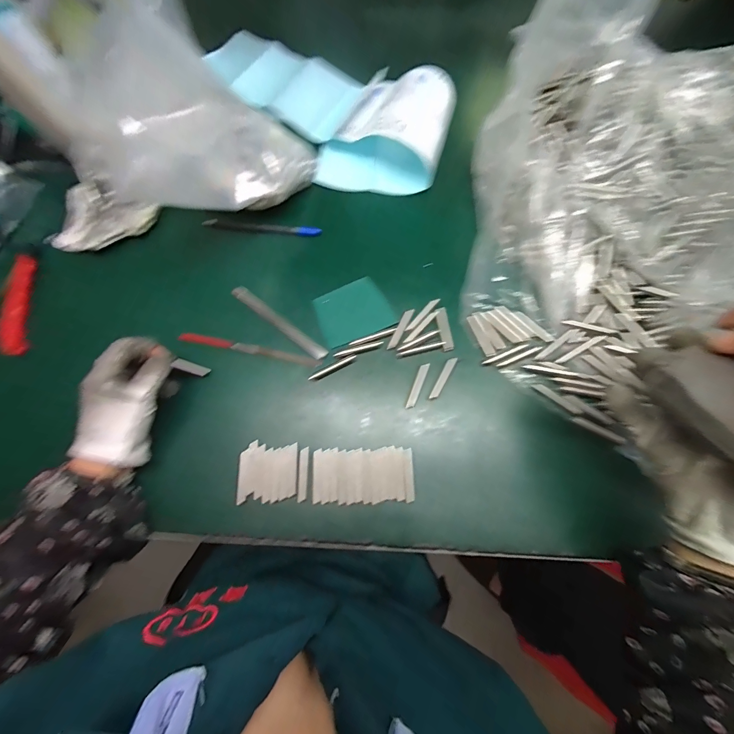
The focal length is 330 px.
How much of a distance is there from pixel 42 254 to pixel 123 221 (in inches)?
4.18

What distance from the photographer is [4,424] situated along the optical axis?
357mm

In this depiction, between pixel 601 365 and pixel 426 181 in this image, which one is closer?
pixel 601 365

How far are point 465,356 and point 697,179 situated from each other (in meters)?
0.30

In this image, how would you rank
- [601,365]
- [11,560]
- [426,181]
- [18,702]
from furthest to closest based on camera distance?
[426,181], [601,365], [11,560], [18,702]

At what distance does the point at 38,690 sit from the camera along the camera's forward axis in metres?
0.19

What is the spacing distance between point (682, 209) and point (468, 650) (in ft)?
1.55

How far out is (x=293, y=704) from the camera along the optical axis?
18.4cm

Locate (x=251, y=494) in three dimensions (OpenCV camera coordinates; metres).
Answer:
(-0.111, 0.122, 0.315)

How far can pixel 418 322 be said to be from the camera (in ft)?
1.18

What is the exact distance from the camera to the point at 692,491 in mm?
226

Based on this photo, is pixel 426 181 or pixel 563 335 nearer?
pixel 563 335

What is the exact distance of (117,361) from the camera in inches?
11.69

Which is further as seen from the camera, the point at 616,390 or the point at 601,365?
the point at 601,365

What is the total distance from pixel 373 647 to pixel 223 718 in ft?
0.31

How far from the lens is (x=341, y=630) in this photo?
22.7cm

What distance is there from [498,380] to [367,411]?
0.14m

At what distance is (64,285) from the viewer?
1.300 ft

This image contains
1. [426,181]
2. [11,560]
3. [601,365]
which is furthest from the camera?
[426,181]

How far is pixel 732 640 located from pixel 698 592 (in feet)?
0.08

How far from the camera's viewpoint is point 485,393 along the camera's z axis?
340 millimetres

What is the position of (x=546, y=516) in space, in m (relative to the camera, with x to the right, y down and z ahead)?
(0.171, 0.143, 0.312)

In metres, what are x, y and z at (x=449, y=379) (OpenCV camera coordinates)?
(0.085, 0.013, 0.340)
